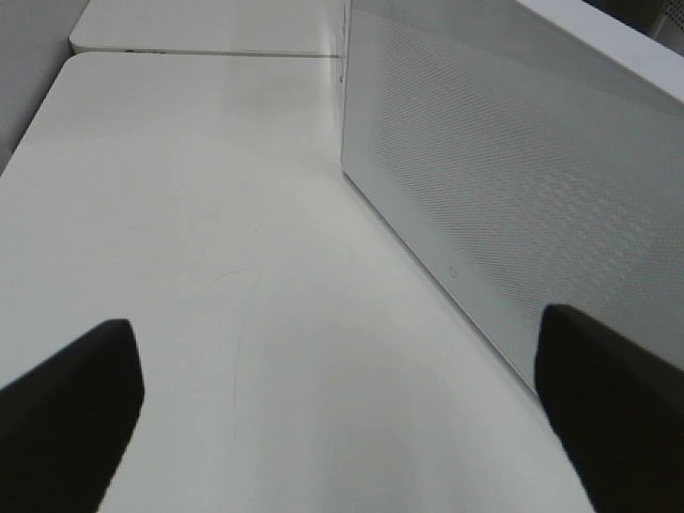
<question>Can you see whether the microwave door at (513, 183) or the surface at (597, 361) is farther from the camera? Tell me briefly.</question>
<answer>The microwave door at (513, 183), it's more distant.</answer>
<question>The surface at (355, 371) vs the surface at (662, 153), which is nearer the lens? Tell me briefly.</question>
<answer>The surface at (662, 153), it seems.</answer>
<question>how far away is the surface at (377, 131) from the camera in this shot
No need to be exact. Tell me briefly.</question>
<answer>Its depth is about 46 cm.</answer>
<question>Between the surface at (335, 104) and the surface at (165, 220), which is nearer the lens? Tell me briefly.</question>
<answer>The surface at (165, 220).</answer>
